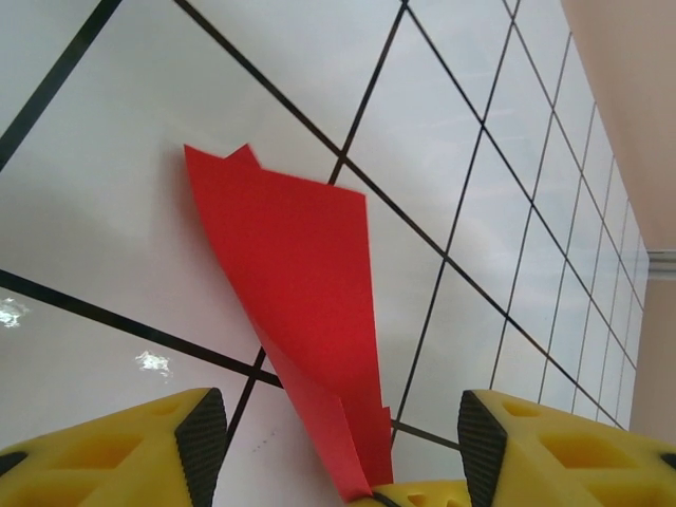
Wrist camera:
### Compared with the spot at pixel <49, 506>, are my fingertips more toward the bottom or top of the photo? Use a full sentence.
The fingertips are nearer the top of the photo than the spot at pixel <49, 506>.

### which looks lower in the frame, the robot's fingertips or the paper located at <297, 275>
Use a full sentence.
The robot's fingertips are lower in the frame.

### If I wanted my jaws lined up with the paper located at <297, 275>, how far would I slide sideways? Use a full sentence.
Compared with the fingertips, the paper located at <297, 275> sits off to the side by 1.7cm to the left.

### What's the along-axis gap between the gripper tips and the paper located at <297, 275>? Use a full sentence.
Moving straight along its axis, the tool tip reaches the level of the paper located at <297, 275> after 7.8cm.

